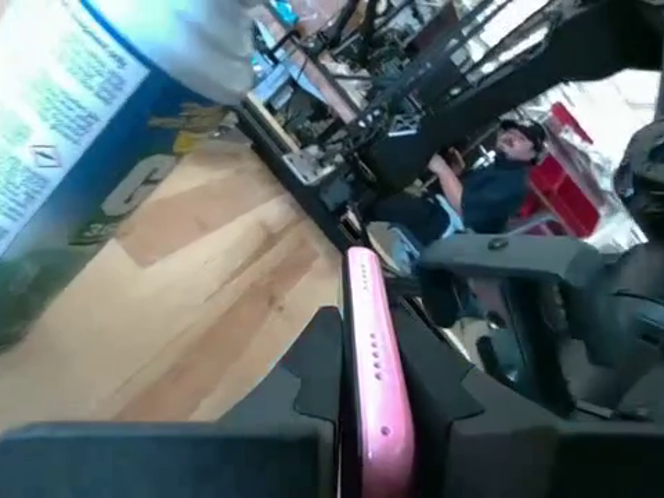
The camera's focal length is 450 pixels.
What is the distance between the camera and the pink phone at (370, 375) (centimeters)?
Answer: The distance between the lens and the pink phone at (370, 375) is 7.6 cm.
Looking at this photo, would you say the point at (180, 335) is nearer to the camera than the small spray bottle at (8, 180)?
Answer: no
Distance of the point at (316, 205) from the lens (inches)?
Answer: In this image, the depth of the point at (316, 205) is roughly 23.5 in.
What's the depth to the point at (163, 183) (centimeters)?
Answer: Seen from the camera, the point at (163, 183) lies at a depth of 38.3 cm.
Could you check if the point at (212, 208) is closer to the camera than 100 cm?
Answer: yes
